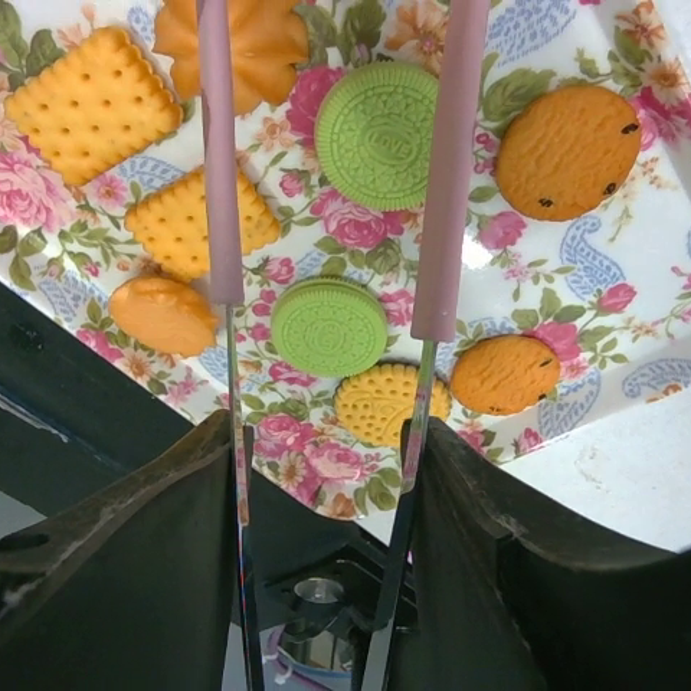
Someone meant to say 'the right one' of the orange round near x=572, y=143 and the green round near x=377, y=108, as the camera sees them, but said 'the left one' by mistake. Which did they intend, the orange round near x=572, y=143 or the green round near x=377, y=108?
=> The orange round.
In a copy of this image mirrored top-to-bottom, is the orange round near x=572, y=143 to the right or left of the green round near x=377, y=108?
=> Right.
